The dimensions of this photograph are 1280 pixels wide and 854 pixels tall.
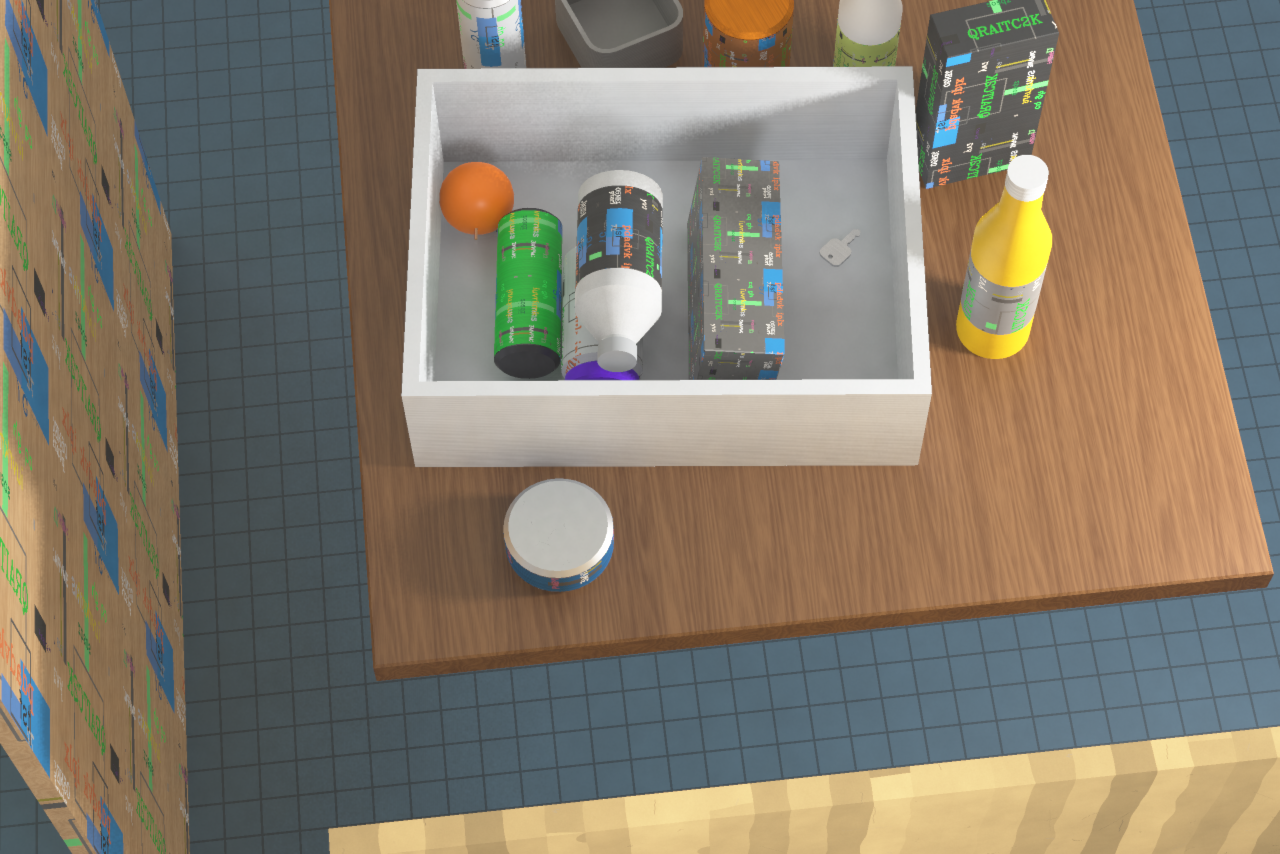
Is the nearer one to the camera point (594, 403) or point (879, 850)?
point (879, 850)

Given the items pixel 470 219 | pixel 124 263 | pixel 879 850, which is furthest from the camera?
pixel 124 263

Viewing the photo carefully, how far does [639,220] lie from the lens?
2.002 meters

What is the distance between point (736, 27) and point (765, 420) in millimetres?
349

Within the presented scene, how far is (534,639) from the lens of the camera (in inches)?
78.03

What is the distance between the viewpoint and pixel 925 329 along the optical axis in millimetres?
1967

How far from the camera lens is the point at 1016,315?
2032mm

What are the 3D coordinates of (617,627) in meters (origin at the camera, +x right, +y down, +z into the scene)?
(-0.017, 0.155, 1.986)

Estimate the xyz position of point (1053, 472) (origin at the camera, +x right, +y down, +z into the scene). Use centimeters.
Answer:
(32.8, 3.6, 204.4)

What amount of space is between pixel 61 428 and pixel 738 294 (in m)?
0.663

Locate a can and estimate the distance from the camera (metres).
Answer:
(558, 535), 1.984 metres

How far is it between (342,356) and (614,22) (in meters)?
0.932

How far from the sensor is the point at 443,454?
2.032 m

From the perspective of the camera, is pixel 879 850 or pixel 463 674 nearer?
pixel 879 850

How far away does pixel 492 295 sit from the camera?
2120 mm

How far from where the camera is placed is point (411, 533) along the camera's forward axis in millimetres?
2024

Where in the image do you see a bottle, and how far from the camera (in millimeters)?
(1006, 265), 1966 millimeters

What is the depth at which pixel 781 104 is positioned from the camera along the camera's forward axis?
2.106 meters

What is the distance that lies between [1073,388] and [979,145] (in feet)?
0.718
